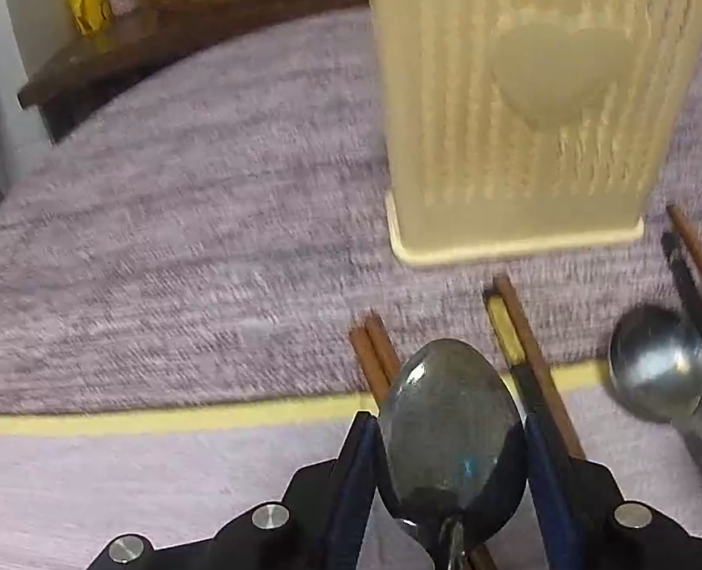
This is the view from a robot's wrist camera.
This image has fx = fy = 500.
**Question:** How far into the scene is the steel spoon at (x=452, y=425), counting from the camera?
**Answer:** 10.8 centimetres

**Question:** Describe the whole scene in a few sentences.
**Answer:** A black gripper reaches over a table covered with a mottled purple-grey cloth that has a yellow stripe and a paler section near the front. Metal spoons and brown chopstick-like sticks lie on the cloth, and a cream container with a raised heart shape stands behind them. A dark brown wooden surface with something yellow on it is visible at the upper left.

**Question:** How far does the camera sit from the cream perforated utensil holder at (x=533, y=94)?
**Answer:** 16.9 centimetres

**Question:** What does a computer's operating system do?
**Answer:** It manages the computer's hardware and lets other programs run on it.

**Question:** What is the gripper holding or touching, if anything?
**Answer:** A metal spoon

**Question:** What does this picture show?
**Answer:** A black gripper at a cloth-covered table with metal spoons, thin brown sticks and a cream container with a heart on it.

